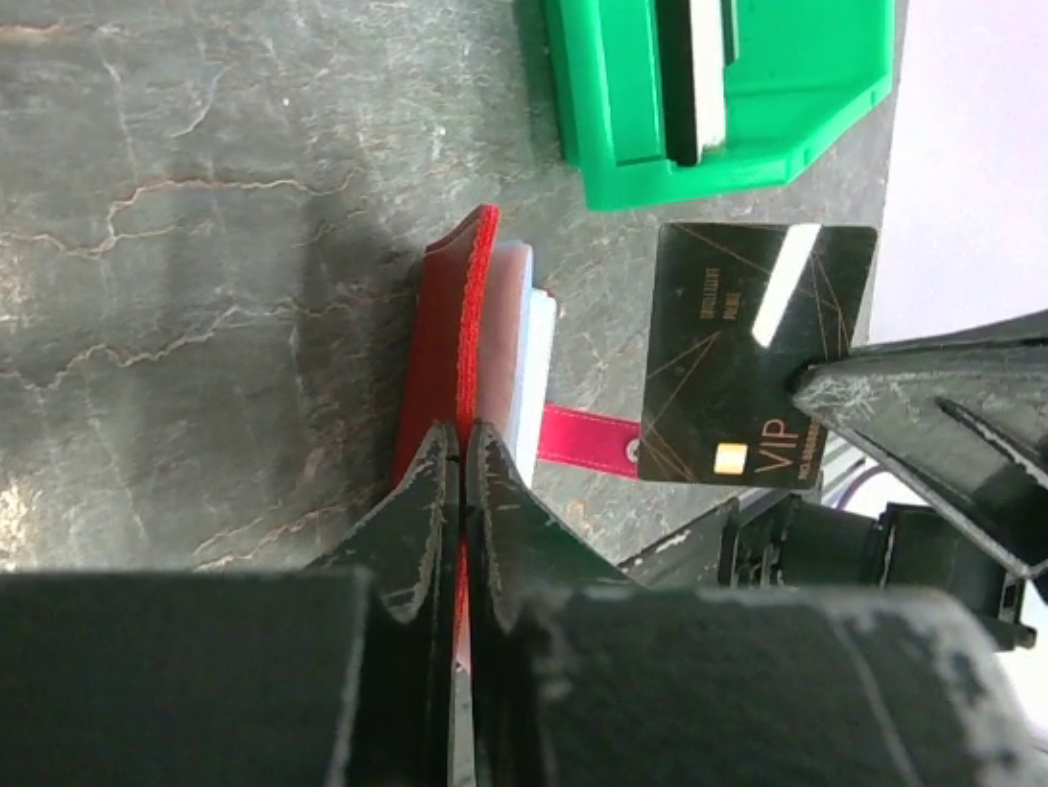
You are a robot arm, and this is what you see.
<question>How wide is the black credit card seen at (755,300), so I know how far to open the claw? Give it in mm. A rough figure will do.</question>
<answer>~49 mm</answer>
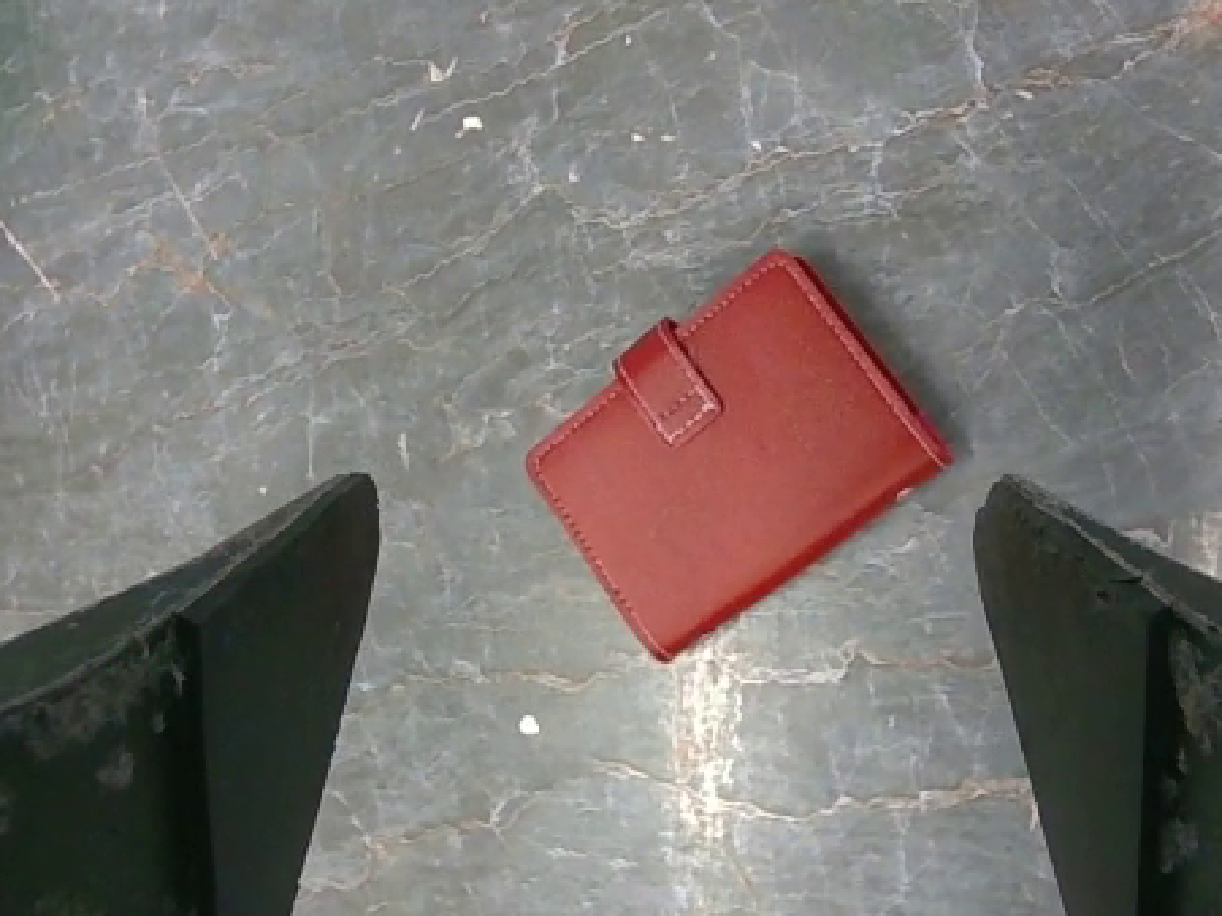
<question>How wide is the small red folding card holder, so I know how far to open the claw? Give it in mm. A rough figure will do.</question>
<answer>~104 mm</answer>
